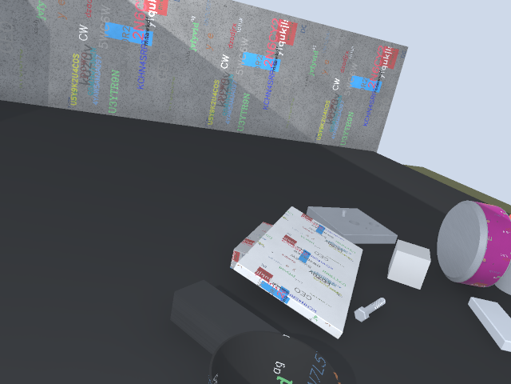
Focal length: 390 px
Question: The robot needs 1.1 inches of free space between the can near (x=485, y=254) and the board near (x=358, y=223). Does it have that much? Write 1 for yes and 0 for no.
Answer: 1

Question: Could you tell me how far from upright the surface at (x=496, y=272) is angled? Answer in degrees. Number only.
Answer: 13

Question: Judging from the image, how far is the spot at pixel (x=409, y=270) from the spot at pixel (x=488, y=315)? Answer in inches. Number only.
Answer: 2.8

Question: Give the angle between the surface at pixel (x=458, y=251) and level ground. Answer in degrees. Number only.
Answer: 90

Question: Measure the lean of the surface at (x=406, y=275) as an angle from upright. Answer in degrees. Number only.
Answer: 0

